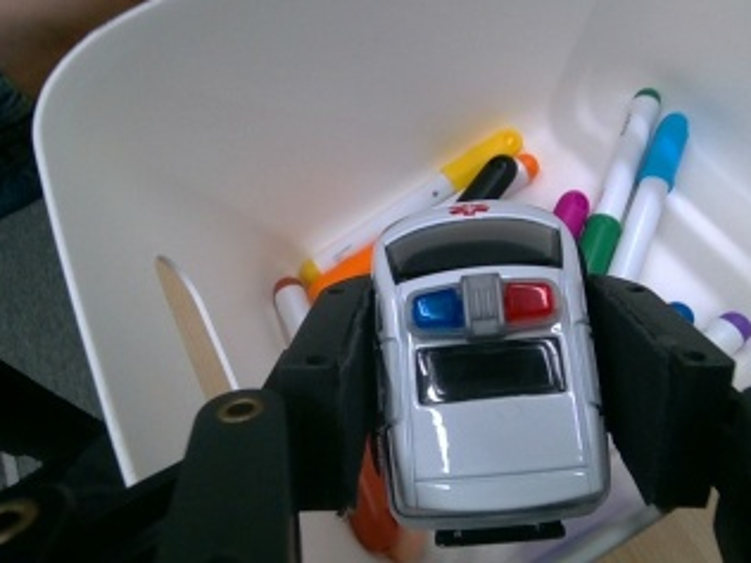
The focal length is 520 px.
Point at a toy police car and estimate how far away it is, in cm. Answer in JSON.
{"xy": [495, 454], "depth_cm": 8.0}
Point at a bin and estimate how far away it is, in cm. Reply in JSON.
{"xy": [250, 112], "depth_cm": 19.4}
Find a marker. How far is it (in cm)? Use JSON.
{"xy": [657, 184], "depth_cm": 24.9}
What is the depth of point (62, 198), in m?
0.130
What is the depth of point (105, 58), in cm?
15.0
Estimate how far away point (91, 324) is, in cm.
11.2
